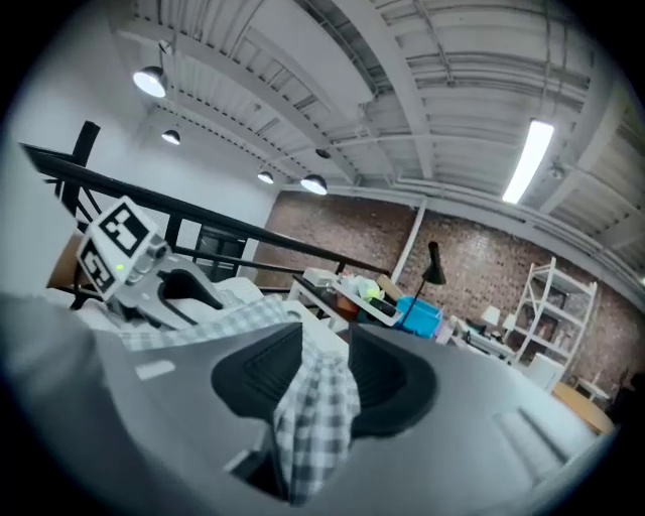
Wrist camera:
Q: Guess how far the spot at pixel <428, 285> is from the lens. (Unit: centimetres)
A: 224.6
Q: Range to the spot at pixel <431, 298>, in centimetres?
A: 216.2
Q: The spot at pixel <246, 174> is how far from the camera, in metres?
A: 4.956
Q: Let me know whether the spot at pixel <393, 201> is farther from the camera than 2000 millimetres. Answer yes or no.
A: Yes.
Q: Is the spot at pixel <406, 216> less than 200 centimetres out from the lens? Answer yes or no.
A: No.
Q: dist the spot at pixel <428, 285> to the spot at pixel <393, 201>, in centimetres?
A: 181.0
